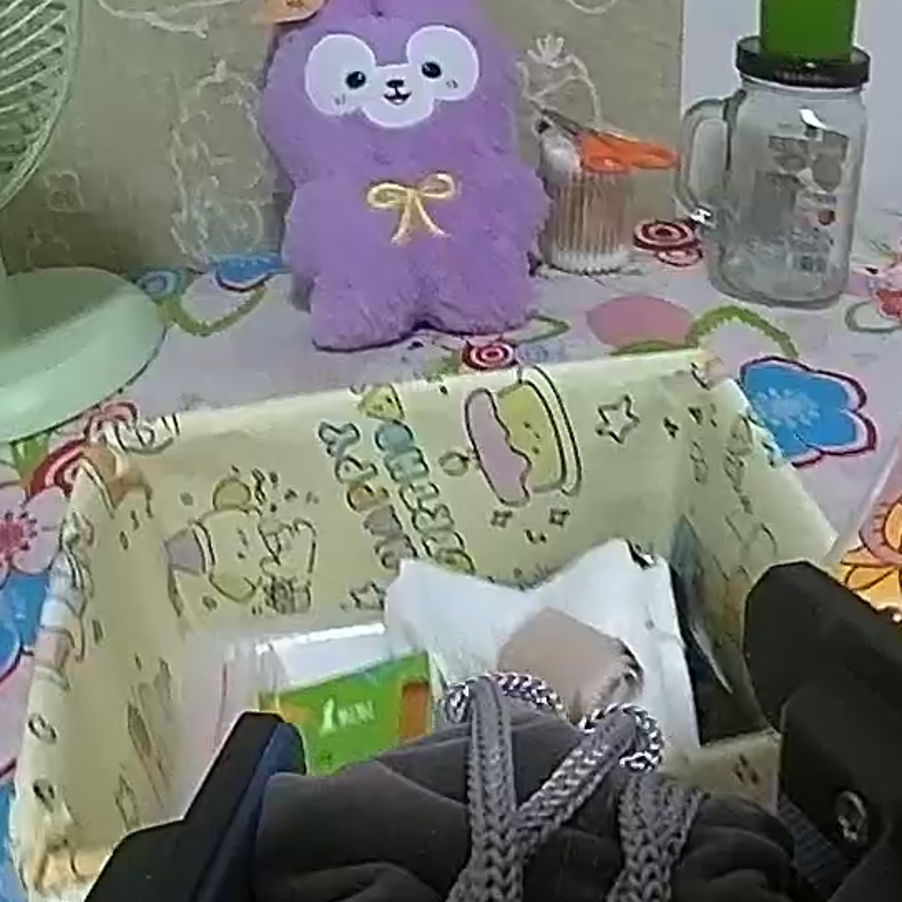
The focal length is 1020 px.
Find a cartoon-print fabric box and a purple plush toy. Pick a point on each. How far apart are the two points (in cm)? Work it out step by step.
Cartoon-print fabric box: pixel (271, 509), depth ≈ 31.1 cm
Purple plush toy: pixel (391, 97), depth ≈ 49.8 cm
Difference in the image plane ≈ 20.5 cm
Depth difference = 49.8 - 31.1 = 18.7 cm
Straight-line distance = √(difference in the image plane² + depth difference²) = √(20.5² + 18.7²) = 27.7 cm
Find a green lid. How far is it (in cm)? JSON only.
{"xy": [806, 15], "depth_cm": 47.2}
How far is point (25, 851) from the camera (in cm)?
17.4
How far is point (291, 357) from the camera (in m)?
0.523
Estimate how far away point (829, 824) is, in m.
0.086
